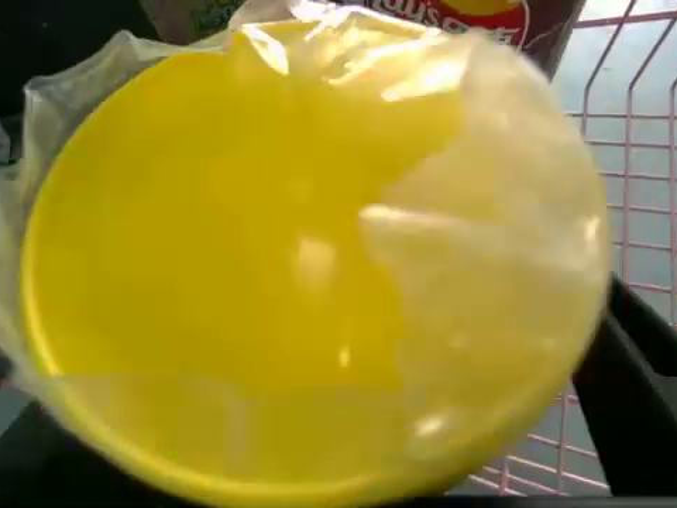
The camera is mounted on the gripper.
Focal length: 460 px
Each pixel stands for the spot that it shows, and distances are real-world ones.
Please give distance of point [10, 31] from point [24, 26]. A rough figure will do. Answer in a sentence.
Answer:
distance from point [10, 31] to point [24, 26] is roughly 1 in
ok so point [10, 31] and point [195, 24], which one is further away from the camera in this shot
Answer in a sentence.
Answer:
Comparing point [195, 24] and point [10, 31], the more distant object is point [10, 31].
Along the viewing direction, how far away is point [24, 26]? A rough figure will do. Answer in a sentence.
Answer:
Relative to the camera, point [24, 26] sits at a depth of 19 in.
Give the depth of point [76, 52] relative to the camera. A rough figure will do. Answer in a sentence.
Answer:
Seen from the camera, point [76, 52] lies at a depth of 20 in.
